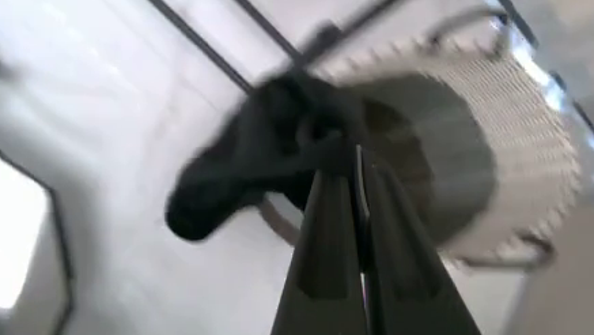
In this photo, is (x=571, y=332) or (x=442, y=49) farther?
(x=571, y=332)

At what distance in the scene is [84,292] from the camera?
2.568 feet

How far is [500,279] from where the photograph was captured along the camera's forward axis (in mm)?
1219

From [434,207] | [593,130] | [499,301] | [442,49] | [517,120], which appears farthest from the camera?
[593,130]

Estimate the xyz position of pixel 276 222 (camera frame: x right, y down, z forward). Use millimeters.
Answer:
(-40, 109, 872)

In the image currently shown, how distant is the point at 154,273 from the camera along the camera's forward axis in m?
0.83

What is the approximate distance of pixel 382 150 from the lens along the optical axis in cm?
100.3

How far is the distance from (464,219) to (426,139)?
0.20m

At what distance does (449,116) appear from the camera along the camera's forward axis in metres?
0.86

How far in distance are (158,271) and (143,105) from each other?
0.32 meters

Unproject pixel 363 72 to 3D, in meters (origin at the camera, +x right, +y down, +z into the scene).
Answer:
(0.093, -0.132, 0.614)

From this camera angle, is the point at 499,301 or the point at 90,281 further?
the point at 499,301

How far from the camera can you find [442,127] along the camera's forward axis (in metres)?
0.89

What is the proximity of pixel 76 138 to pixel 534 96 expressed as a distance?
2.617 feet

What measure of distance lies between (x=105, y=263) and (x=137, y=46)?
0.41 metres

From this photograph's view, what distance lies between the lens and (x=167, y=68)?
0.88m

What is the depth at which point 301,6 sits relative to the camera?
103.3 centimetres

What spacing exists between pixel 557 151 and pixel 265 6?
0.67m

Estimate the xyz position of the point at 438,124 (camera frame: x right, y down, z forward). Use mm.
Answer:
(290, -88, 894)

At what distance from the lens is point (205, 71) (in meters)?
0.92

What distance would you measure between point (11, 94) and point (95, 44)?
0.553 feet

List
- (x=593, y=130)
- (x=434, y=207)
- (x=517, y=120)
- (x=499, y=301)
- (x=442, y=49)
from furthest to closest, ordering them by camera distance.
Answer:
(x=593, y=130) > (x=499, y=301) > (x=434, y=207) > (x=517, y=120) > (x=442, y=49)

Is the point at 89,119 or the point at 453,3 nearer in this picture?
the point at 89,119
